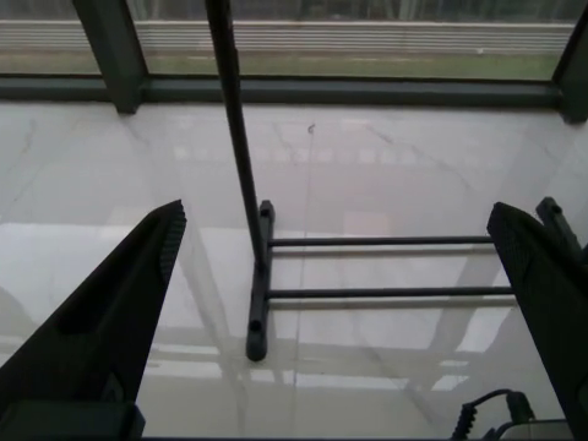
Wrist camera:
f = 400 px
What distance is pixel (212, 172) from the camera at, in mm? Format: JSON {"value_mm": 1185}
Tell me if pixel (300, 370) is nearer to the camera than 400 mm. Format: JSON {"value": false}
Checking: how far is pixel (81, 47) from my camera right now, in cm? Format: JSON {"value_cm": 138.9}
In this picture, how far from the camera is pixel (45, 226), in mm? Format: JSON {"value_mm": 1064}
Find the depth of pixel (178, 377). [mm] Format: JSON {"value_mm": 780}
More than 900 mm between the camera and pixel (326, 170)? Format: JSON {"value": true}
